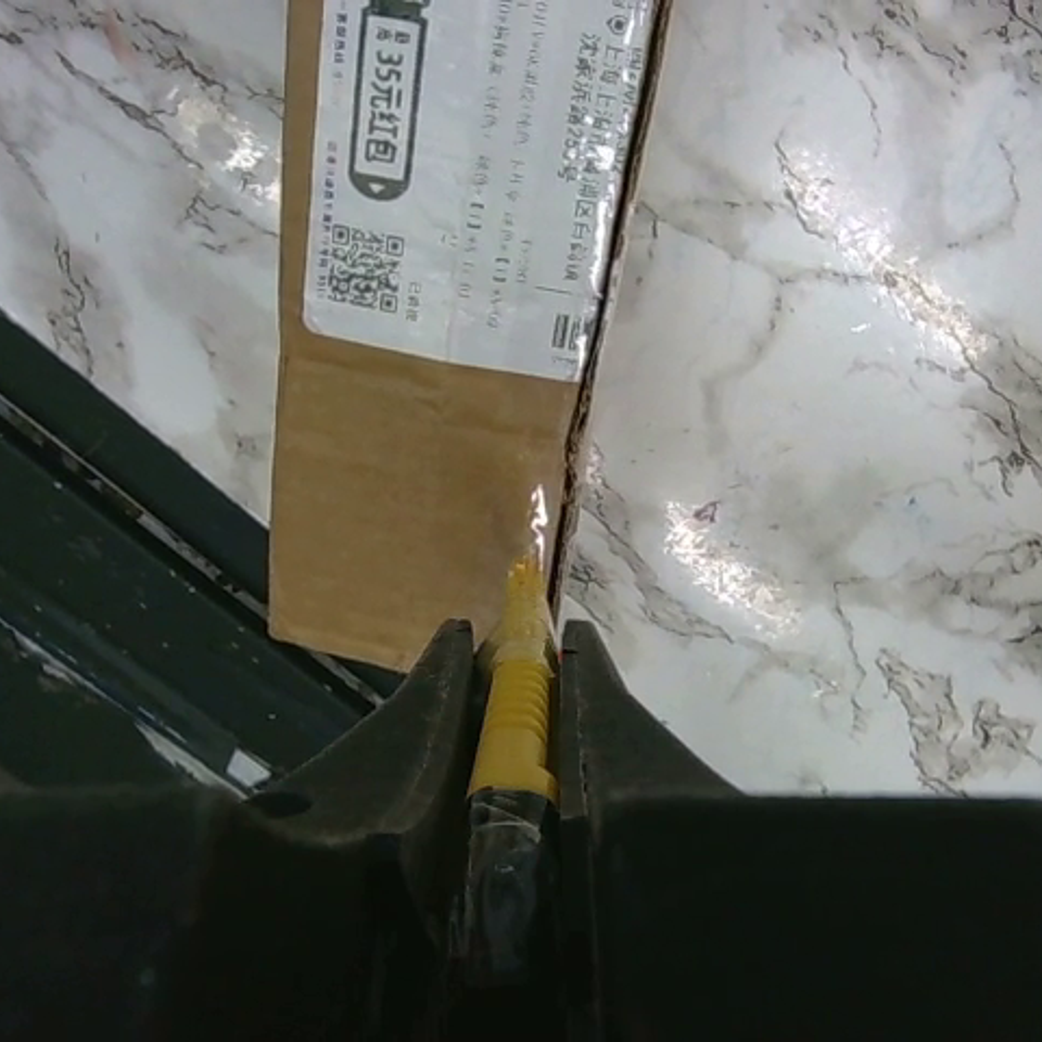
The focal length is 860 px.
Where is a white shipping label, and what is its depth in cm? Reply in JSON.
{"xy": [474, 118], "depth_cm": 17.0}
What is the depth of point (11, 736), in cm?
33.1
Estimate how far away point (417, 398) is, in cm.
19.0
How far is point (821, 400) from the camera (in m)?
0.261
